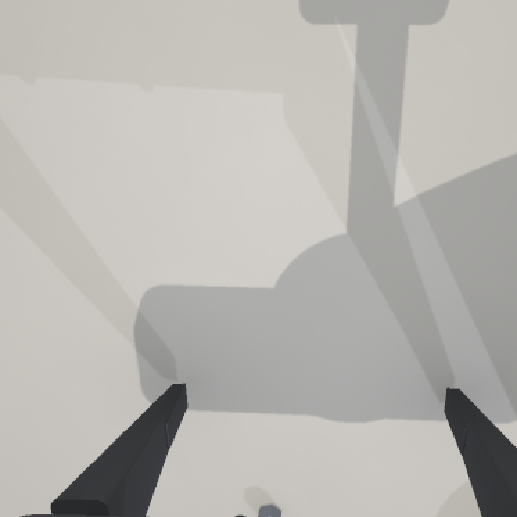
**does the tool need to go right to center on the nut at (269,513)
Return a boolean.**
False

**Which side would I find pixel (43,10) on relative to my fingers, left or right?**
The answer is left.

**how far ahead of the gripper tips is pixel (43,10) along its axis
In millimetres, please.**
5 mm more.

